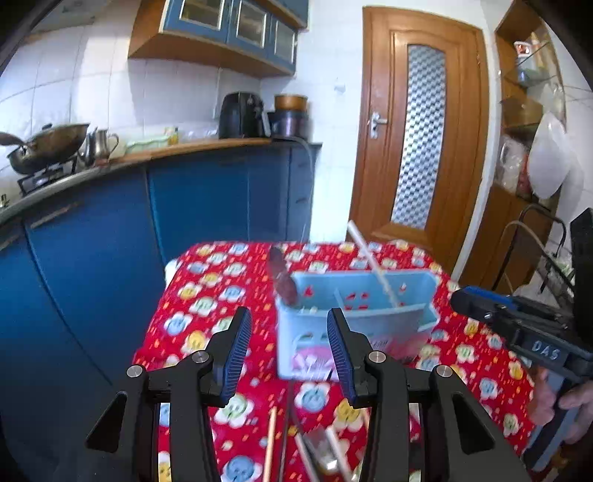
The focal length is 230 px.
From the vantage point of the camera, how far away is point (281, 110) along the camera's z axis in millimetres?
1255

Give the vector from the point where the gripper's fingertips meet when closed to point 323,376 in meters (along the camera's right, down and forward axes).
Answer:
(0.037, 0.105, 0.103)

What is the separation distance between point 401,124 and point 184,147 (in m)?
1.267

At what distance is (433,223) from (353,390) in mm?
1597

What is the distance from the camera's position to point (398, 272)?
25.2cm

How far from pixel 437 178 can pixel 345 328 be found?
152.2 cm

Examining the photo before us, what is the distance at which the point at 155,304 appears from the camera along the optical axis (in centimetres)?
66.5

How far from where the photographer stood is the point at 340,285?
250 mm

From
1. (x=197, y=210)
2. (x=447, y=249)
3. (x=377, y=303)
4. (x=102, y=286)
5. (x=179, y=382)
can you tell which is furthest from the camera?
(x=447, y=249)

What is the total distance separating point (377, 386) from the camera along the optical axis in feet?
0.214

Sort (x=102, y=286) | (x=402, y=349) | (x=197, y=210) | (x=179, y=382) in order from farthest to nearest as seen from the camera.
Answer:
(x=197, y=210)
(x=102, y=286)
(x=402, y=349)
(x=179, y=382)

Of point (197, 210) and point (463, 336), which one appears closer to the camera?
point (463, 336)

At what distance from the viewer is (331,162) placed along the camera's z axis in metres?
1.498

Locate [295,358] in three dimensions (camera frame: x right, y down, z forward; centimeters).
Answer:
(0.4, 10.5, 21.6)

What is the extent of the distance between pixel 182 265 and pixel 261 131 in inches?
38.71

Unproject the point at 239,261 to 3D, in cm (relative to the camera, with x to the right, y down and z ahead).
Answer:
(-10.4, 1.5, 44.8)

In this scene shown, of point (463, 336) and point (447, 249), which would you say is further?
point (447, 249)

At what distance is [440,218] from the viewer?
1.292 meters

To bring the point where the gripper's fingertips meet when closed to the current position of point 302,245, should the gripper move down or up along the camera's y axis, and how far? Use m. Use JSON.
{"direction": "up", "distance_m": 0.055}

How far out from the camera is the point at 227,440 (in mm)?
162

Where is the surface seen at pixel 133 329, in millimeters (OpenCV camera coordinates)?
(-516, 247, 592)

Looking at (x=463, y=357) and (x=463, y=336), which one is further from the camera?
(x=463, y=336)

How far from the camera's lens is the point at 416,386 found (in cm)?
6.2

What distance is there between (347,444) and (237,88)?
1773mm

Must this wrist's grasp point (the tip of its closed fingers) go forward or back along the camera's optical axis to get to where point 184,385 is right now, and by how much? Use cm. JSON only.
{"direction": "back", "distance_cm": 7.2}

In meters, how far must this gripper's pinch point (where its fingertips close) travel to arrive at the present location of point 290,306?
0.060

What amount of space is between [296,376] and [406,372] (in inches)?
7.51
